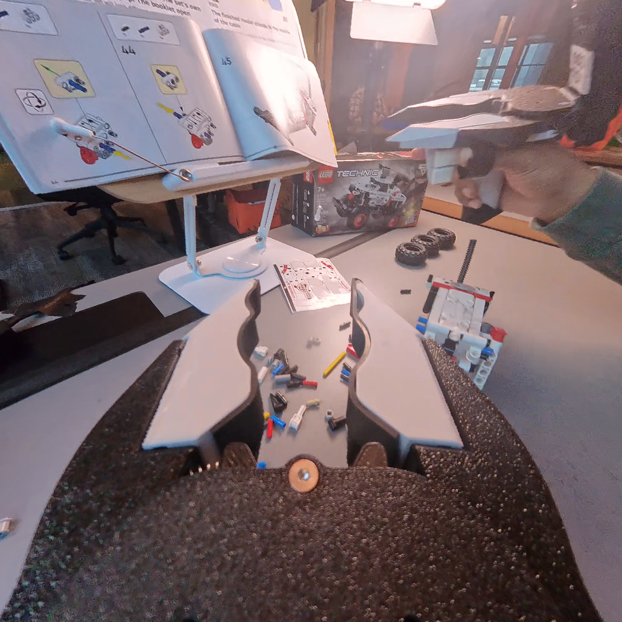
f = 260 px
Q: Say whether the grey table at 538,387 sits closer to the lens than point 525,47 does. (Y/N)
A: Y.
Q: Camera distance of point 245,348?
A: 9.6 cm or so.
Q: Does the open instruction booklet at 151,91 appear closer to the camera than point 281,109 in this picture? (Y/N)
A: Y.
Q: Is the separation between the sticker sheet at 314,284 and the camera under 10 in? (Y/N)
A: N.
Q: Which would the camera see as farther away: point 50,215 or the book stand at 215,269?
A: I'd go with point 50,215.
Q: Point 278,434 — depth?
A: 22.7 cm or so.
